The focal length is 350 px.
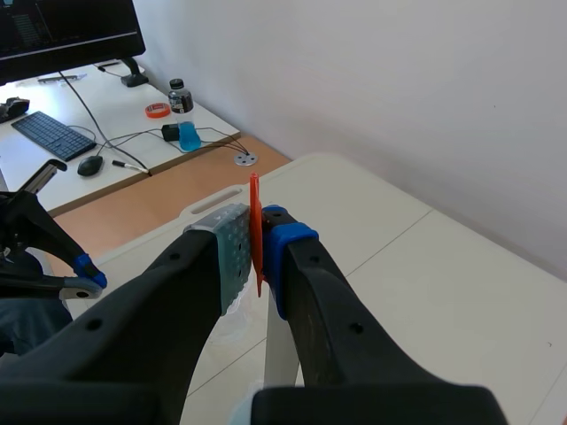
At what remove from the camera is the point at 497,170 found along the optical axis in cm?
62.5

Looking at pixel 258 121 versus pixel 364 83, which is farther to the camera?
pixel 258 121

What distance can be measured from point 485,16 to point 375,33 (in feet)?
0.684

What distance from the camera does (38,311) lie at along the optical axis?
3.296ft

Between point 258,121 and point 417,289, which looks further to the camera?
point 258,121

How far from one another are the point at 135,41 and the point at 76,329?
153.2cm

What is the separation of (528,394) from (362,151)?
597 millimetres

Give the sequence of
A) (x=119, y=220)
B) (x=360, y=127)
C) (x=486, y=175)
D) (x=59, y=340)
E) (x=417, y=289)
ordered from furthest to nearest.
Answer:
1. (x=119, y=220)
2. (x=360, y=127)
3. (x=486, y=175)
4. (x=417, y=289)
5. (x=59, y=340)

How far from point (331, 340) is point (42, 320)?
1250 millimetres

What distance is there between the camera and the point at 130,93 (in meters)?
1.493

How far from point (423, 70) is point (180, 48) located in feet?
3.355

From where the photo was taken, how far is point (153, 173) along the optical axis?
107.5 cm

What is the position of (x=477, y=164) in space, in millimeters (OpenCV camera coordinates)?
(356, -88, 649)

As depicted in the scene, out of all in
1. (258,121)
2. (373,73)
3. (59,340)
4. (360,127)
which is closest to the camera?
(59,340)

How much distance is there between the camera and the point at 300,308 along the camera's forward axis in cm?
8.7

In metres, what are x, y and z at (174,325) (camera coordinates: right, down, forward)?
(-0.027, 0.027, 0.082)

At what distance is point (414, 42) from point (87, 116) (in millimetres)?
1236

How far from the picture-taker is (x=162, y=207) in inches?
37.42

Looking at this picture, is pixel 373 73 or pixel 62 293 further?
pixel 373 73

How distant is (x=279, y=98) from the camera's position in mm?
1007

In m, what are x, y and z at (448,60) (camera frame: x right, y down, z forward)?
(0.280, -0.262, 0.599)

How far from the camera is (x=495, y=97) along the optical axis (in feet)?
1.867

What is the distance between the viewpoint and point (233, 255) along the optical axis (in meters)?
0.112
